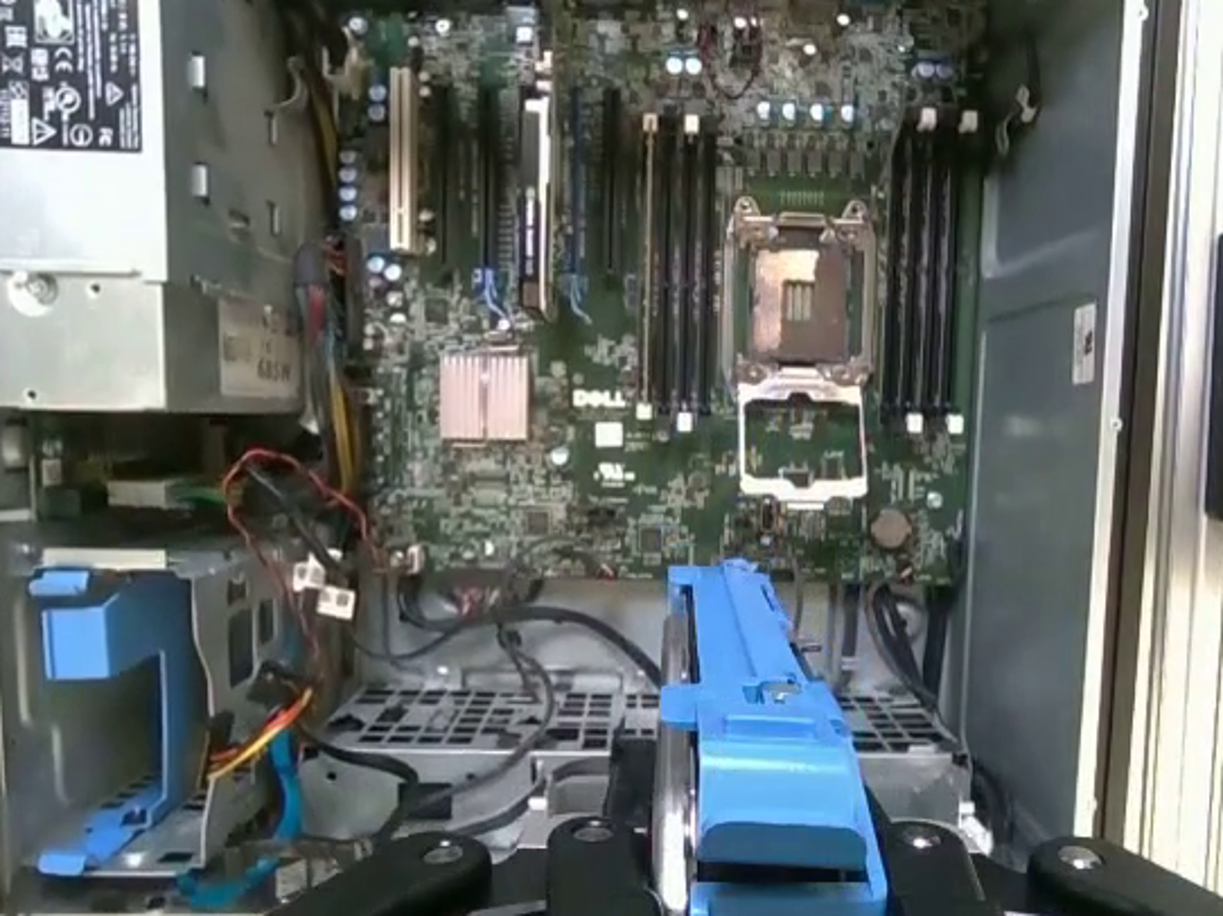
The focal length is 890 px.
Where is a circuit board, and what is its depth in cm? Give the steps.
Location: (664, 296)
Edges: (360, 275), (974, 283)
Span in the image = sqrt((974 - 360)^2 + (283 - 275)^2) = 614 px
Physical span: about 31.1 cm
Depth = focal length * physical span / span in the image = 890 * 31.1 / 614 = 45.1 cm
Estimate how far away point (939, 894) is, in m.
0.091
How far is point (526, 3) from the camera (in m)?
0.435
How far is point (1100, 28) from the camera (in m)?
0.324
